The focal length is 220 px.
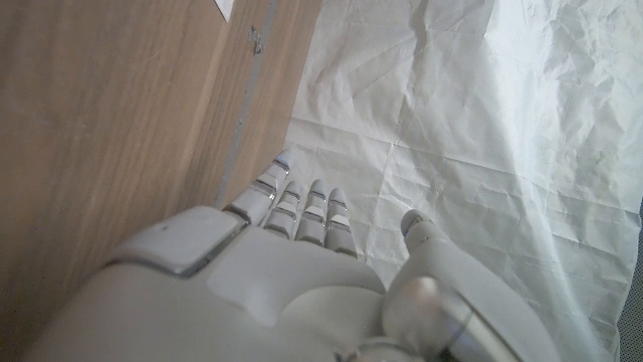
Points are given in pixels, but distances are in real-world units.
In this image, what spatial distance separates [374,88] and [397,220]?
0.280 m

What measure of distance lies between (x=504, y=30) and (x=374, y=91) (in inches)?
11.46

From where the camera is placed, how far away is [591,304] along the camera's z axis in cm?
51.7

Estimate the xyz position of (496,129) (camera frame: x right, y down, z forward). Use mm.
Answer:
(356, -114, 464)

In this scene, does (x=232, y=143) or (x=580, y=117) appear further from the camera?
(x=580, y=117)

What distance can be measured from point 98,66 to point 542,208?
0.705 m

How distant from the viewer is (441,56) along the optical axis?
18.67 inches

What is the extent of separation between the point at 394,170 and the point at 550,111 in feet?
1.239

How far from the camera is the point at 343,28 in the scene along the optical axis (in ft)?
1.708

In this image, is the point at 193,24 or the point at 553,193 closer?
the point at 193,24

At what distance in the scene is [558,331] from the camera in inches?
19.65

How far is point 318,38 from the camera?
0.524 metres

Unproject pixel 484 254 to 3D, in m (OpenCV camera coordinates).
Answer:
(0.355, 0.136, 0.498)

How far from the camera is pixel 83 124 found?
3.85 inches

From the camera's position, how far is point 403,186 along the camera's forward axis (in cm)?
50.8

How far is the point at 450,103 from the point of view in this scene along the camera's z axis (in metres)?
0.474

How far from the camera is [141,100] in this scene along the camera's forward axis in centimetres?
12.2

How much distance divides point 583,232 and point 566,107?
266 millimetres

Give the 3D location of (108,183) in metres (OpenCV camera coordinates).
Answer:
(-0.113, -0.003, 0.116)

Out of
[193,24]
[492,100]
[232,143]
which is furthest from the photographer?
[492,100]

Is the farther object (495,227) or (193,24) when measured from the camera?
(495,227)

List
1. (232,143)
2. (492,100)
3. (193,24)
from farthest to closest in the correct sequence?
(492,100), (232,143), (193,24)

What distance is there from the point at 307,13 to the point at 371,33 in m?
0.157
